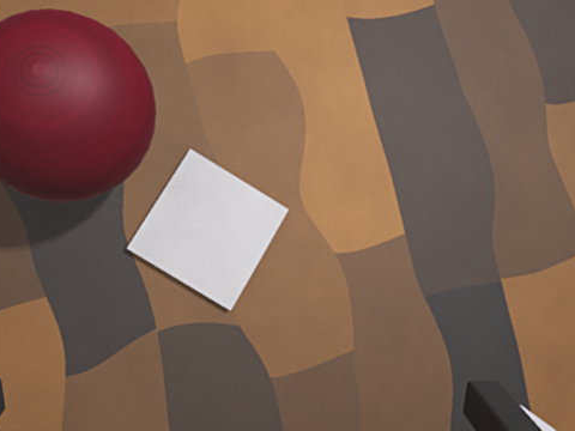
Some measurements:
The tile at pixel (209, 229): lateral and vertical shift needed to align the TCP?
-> left 1.1 centimeters; up 0.3 centimeters
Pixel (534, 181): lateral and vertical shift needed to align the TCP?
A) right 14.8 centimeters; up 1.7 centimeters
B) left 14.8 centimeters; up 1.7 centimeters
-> A)
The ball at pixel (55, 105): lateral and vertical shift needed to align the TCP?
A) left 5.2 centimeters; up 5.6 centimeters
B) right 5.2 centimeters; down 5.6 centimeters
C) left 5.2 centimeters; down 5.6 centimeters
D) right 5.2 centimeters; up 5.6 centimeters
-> A)
